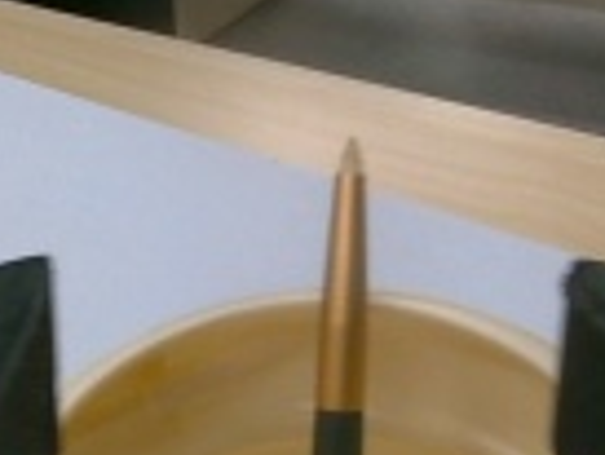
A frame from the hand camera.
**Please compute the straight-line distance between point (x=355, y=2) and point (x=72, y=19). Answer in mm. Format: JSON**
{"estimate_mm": 1572}

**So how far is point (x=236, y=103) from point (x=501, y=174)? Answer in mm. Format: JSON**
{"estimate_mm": 133}

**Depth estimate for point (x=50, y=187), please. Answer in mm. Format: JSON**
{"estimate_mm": 367}

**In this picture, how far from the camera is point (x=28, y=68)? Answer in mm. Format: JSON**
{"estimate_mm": 509}

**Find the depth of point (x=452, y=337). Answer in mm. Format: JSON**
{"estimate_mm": 141}

